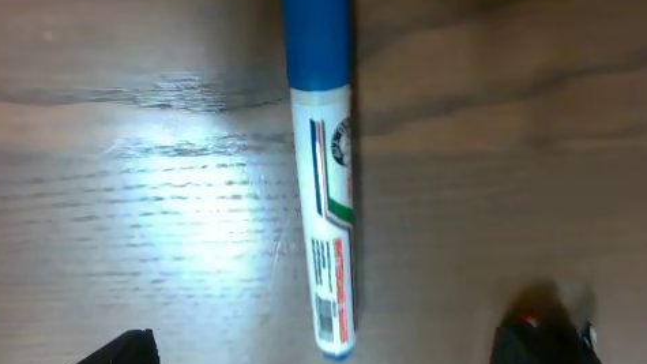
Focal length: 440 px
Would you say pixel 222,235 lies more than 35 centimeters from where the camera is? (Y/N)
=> N
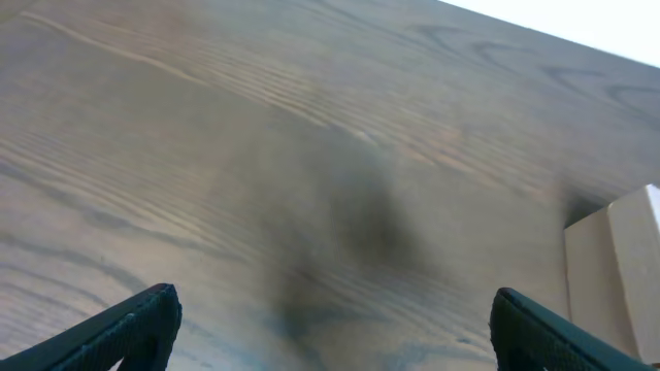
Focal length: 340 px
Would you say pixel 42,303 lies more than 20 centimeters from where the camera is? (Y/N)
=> Y
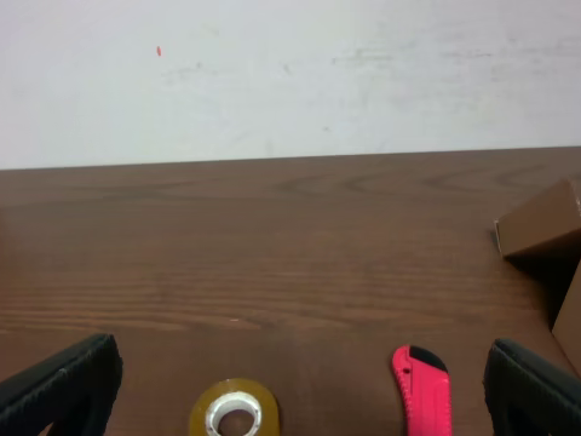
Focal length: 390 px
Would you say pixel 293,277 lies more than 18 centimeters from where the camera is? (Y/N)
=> Y
